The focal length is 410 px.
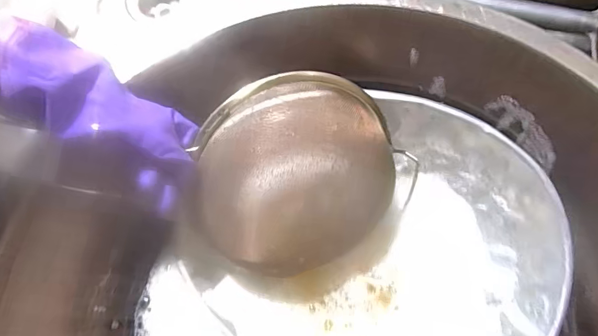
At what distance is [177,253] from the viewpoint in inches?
20.82

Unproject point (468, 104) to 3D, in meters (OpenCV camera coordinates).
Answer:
(0.226, -0.085, 0.551)

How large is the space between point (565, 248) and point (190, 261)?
1.571 ft

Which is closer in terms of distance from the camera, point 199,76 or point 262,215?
point 199,76

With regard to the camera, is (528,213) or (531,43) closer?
(531,43)

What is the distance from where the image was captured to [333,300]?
0.564 metres

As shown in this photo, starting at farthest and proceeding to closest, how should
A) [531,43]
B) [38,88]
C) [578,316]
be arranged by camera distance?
1. [578,316]
2. [531,43]
3. [38,88]

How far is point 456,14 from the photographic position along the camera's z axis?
19.20 inches

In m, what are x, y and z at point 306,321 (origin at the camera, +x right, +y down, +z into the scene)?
(0.010, 0.208, 0.556)

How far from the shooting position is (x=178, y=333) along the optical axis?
52.3 cm

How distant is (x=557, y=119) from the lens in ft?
1.651

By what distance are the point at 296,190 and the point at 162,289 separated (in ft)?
0.710

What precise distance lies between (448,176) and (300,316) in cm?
28.7

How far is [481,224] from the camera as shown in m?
0.586

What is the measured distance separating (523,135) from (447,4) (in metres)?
0.197

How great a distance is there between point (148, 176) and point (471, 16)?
1.340 feet

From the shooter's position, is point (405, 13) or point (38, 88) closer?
point (38, 88)

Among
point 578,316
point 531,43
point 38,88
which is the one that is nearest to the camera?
point 38,88

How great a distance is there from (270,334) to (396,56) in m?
0.394

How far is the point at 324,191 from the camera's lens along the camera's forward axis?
0.556m

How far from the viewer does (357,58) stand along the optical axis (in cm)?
52.8

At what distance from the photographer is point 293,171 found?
55.3cm

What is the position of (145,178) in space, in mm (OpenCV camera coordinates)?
(-158, 11, 425)
